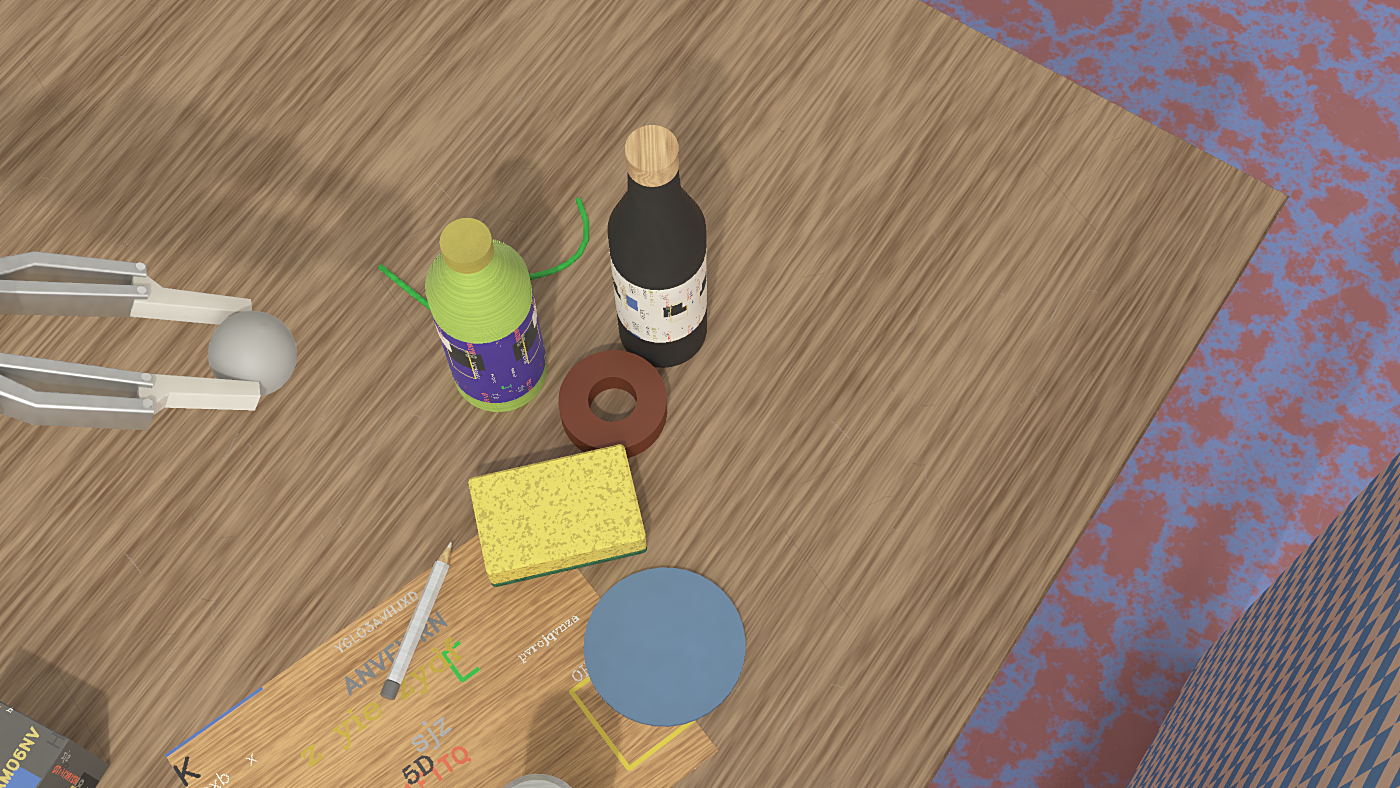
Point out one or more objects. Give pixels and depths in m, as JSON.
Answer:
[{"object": "sponge", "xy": [557, 515], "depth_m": 1.103}]

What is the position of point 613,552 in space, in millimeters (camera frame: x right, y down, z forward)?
(-55, 100, 1108)

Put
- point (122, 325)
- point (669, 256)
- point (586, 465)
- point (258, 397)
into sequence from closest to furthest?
1. point (258, 397)
2. point (669, 256)
3. point (586, 465)
4. point (122, 325)

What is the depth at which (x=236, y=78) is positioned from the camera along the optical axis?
1272 mm

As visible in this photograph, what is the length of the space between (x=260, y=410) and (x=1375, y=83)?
1.713m

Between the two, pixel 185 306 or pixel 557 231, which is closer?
pixel 185 306

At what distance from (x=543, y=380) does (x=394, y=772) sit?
0.894 feet

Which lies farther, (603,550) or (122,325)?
(122,325)

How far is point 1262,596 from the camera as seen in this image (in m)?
1.769

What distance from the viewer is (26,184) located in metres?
1.238

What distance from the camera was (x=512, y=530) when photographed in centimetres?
109.9

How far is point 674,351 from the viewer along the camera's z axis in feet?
3.794

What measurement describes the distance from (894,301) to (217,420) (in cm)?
46.1

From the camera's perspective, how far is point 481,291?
3.392 feet

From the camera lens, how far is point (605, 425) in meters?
1.140

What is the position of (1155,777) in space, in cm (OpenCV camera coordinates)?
(45.2, 38.1, 174.1)

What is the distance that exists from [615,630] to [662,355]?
0.186 m

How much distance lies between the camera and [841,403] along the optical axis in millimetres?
1166
